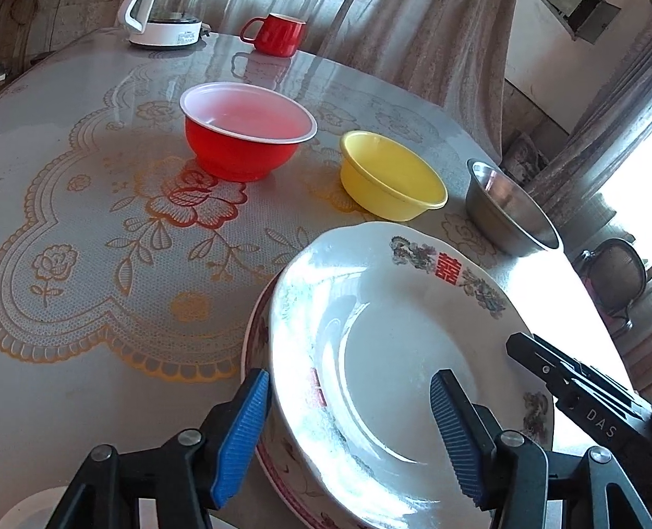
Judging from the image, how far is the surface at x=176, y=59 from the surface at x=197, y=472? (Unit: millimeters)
546
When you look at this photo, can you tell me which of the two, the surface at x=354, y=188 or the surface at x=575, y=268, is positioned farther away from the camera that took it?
surface at x=575, y=268
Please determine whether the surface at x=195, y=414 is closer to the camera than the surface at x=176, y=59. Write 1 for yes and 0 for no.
1
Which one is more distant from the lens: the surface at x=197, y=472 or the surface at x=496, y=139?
surface at x=496, y=139
